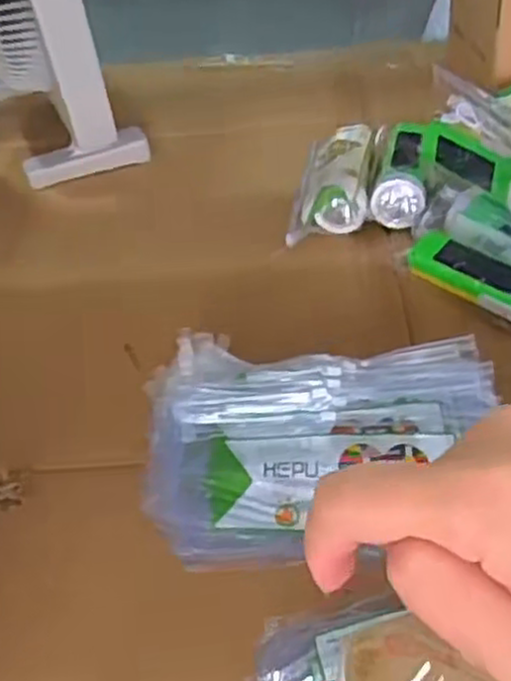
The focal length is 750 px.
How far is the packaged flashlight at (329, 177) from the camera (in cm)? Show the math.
Endpoints: (368, 126), (287, 246)
True size ≈ 15.4 cm
Size in the image = sqrt((368 - 287)^2 + (246 - 126)^2) = 145 px
Distance = focal length * true size / size in the image = 750 * 15.4 / 145 = 79.7 cm
